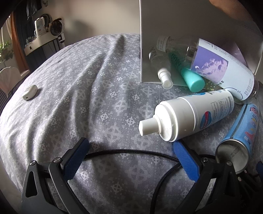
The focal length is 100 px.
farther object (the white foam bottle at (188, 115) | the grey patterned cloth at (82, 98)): grey patterned cloth
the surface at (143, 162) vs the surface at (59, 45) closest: surface at (143, 162)
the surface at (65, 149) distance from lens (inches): 5.4
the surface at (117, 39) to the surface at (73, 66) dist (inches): 11.5
